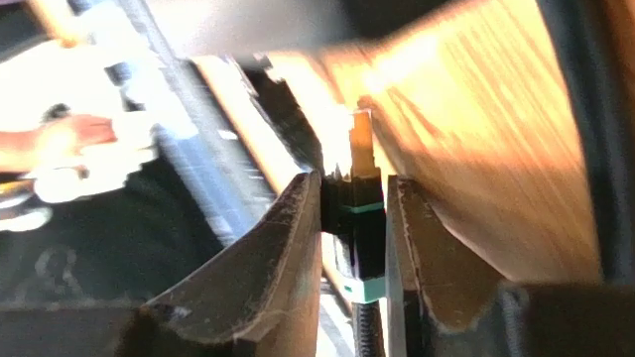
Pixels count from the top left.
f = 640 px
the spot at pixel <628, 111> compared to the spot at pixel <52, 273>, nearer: the spot at pixel <628, 111>
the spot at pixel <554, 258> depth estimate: 4.2 inches
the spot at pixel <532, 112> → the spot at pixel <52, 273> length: 36.3 inches
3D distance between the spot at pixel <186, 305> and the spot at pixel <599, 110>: 2.1 inches
